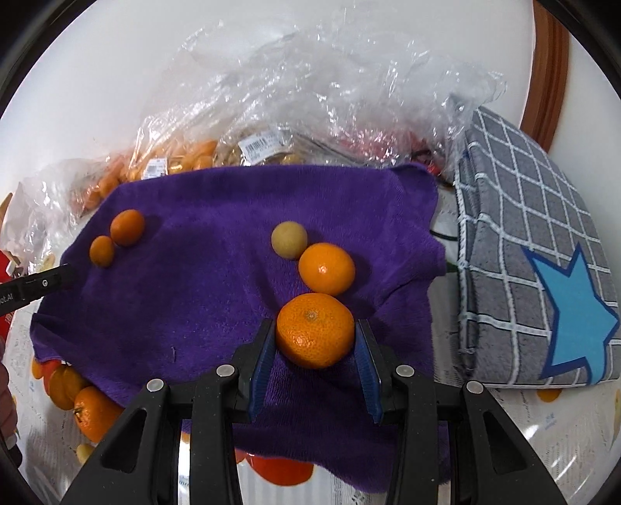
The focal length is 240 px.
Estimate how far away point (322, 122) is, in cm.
22.9
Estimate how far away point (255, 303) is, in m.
0.15
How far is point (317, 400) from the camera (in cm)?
11.1
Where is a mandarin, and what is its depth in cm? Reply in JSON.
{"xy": [315, 330], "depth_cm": 10.7}
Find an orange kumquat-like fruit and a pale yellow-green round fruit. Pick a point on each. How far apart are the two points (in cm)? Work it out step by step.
Orange kumquat-like fruit: pixel (326, 268), depth: about 13.9 cm
Pale yellow-green round fruit: pixel (289, 239), depth: about 16.2 cm
Offset across the image: about 3.1 cm
Depth offset = 16.2 - 13.9 = 2.3 cm
Total distance = sqrt(offset across the image^2 + depth offset^2) = sqrt(3.1^2 + 2.3^2) = 3.9 cm
